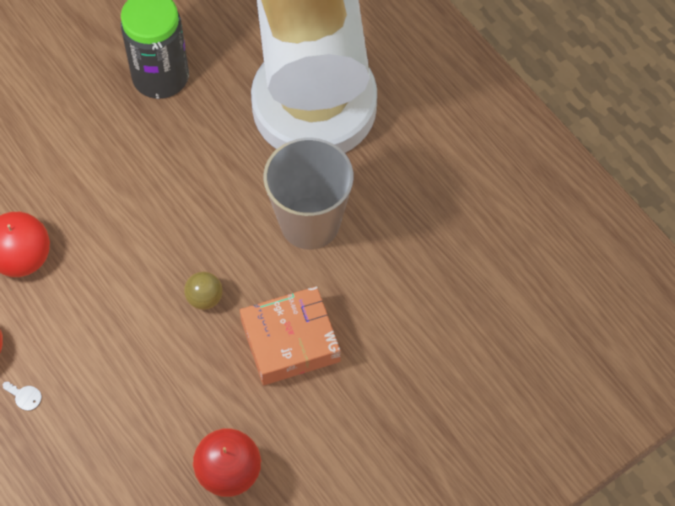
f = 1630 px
What distance separates the jar at pixel (154, 47) from the camera in meters? Just the number.
Answer: 1.73
I need to know: is the box at pixel (290, 336) over 2 m from the camera? True or false?
Answer: false
Say how far the box at pixel (290, 336) is from the surface at (548, 58). (Unit: meters) Just the number.
Answer: 1.36
camera to the surface at (258, 85) longer than camera to the surface at (548, 58)? True or false?
Answer: false
In this photo, does the key at pixel (24, 396) lie less than 3 m from the point the shot was taken from? True or false?
Answer: true
Along the viewing direction, how far away is the ball at pixel (203, 290) in meters? Just the number.
Answer: 1.67
how far away is the surface at (237, 455) from the camera in this shot
(Unit: meters) Just the number.
Answer: 1.57
the surface at (234, 196) further than 4 m from cam
True or false?
Answer: false
